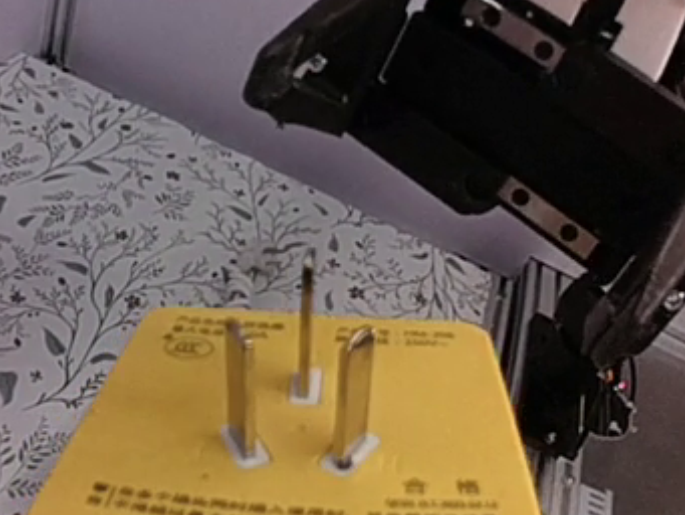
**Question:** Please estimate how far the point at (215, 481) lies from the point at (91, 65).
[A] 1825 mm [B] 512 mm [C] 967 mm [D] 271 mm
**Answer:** [C] 967 mm

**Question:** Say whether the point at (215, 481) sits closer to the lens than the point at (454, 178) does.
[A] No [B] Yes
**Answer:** [B] Yes

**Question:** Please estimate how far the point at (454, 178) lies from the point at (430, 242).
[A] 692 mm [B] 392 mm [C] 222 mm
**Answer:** [A] 692 mm

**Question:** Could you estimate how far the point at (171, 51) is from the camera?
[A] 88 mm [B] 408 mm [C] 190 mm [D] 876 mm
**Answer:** [D] 876 mm

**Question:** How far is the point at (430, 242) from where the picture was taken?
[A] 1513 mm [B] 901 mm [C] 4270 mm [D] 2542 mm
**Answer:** [B] 901 mm

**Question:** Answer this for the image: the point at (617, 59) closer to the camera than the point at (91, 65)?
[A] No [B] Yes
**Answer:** [B] Yes

